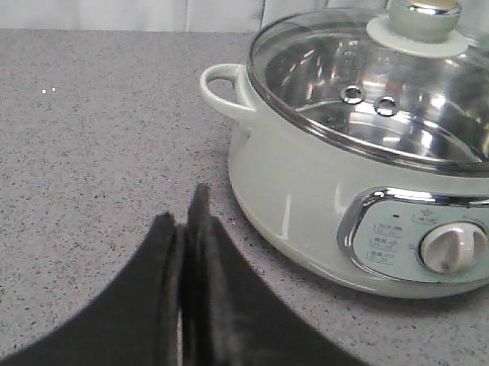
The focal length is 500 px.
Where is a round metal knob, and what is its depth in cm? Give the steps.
Position in the image: (424, 16)
Edges: (391, 6), (455, 24)
Size in pixels = √((455 - 391)² + (24 - 6)²) = 66 px
Real size ≈ 4.3 cm
Depth = focal length × real size / size in pixels = 500 × 4.3 / 66 = 32.6 cm
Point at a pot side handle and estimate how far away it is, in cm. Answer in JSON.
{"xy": [239, 110], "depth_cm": 35.7}
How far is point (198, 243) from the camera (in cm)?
11.2
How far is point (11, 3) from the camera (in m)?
0.706
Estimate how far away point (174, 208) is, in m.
0.440
